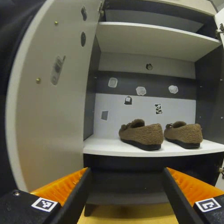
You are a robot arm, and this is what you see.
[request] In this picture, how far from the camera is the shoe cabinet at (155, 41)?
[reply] 481 mm
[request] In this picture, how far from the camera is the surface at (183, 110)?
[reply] 622 mm
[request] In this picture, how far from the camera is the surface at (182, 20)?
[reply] 461 mm
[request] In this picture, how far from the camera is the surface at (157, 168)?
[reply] 626 mm
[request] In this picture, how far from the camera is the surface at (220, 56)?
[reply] 373 mm
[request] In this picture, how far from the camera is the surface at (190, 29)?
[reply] 512 mm
